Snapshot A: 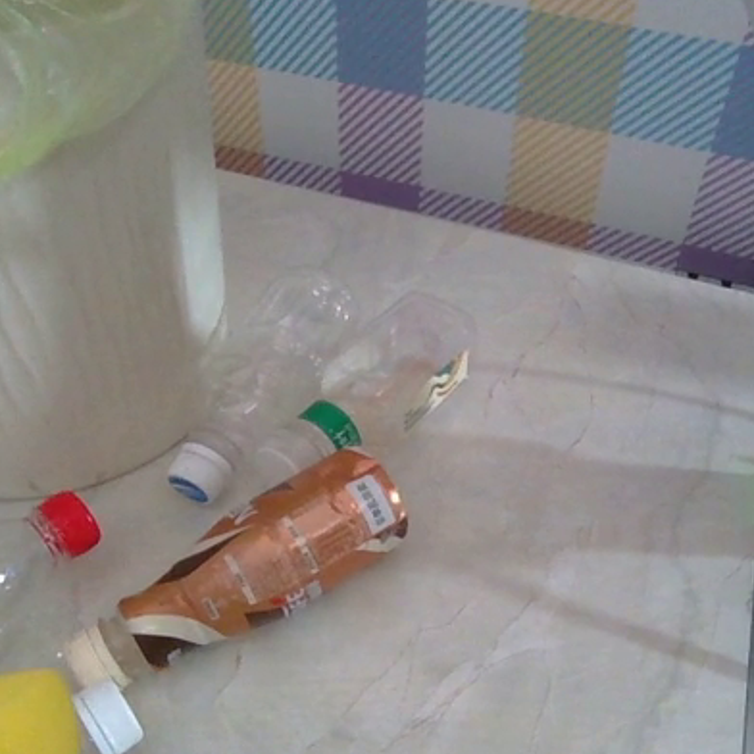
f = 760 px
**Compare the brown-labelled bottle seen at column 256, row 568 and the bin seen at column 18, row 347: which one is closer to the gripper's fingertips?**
the brown-labelled bottle

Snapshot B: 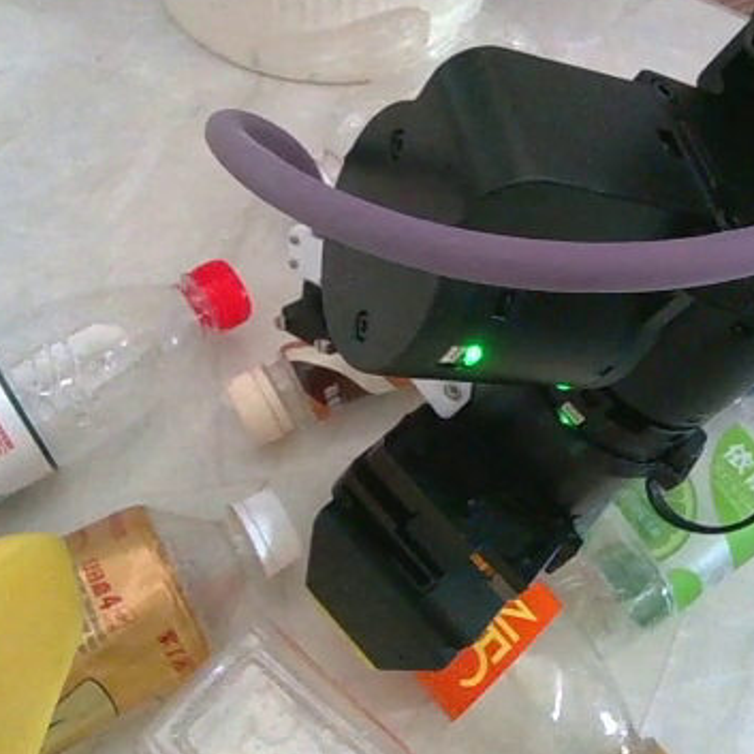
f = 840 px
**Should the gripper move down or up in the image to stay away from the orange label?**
up

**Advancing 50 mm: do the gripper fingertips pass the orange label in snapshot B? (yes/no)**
no

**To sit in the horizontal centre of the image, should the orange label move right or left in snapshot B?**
left

